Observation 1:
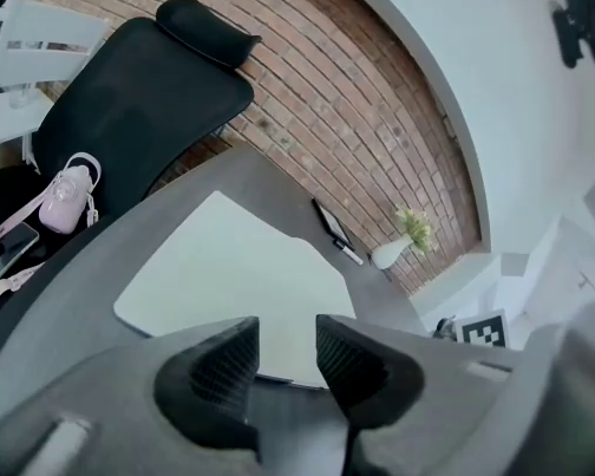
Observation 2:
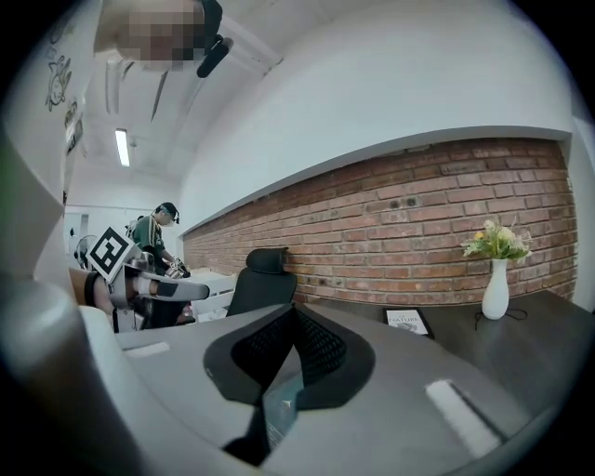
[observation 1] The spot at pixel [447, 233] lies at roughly 93.0 centimetres from the camera.
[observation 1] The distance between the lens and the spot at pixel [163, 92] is 29.6 centimetres.
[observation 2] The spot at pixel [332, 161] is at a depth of 58.1 centimetres.
